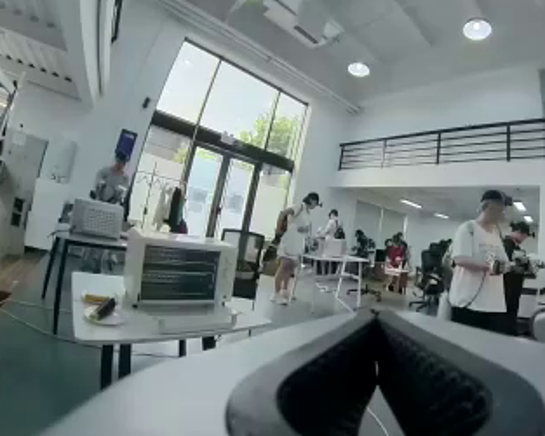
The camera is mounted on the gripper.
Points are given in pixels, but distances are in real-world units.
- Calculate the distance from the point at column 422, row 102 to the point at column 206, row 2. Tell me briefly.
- Approximately 5.36 metres.
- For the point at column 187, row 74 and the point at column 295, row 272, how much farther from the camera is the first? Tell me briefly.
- About 0.76 metres.
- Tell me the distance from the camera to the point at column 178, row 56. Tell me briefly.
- I'd say 5.17 metres.
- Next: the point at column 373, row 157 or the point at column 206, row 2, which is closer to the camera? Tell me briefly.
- Should be the point at column 206, row 2.
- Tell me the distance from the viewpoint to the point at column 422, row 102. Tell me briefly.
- Depth: 5.00 metres.
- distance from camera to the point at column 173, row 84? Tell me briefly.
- Roughly 5.22 metres.
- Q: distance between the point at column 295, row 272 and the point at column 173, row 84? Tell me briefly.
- I'd say 4.42 metres.
